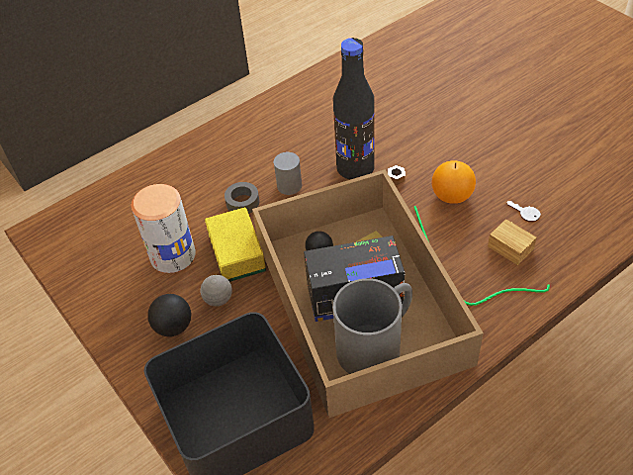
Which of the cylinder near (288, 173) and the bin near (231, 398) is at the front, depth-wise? the bin
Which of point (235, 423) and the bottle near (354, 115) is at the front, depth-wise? point (235, 423)
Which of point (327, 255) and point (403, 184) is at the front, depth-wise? point (327, 255)
